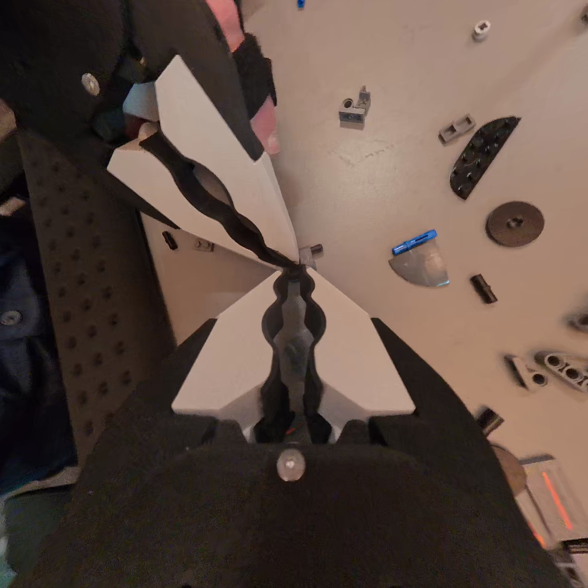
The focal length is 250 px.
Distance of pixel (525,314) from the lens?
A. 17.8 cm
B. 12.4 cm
B.
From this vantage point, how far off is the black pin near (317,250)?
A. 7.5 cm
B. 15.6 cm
B.
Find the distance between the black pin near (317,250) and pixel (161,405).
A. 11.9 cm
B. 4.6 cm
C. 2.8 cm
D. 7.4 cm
A.
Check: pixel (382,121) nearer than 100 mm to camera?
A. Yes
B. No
B.
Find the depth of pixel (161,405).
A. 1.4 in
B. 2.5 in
B.
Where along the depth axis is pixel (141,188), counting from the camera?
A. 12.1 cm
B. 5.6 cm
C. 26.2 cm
A.
